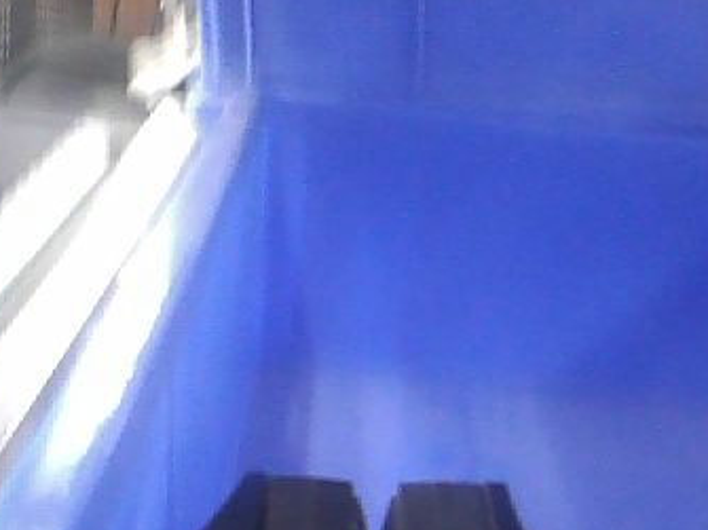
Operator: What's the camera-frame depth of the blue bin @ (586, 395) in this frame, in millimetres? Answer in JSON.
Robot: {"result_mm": 639}
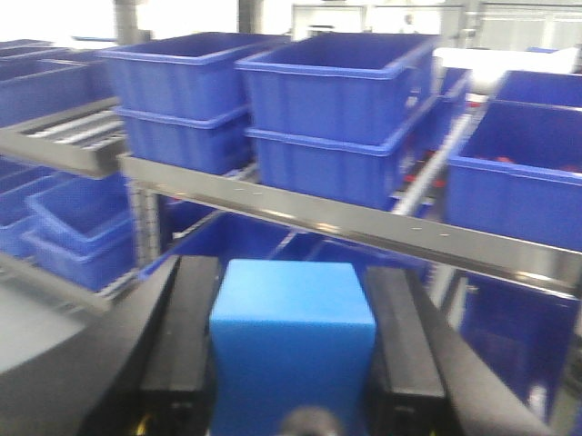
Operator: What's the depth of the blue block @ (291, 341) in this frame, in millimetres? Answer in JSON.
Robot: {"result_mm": 90}
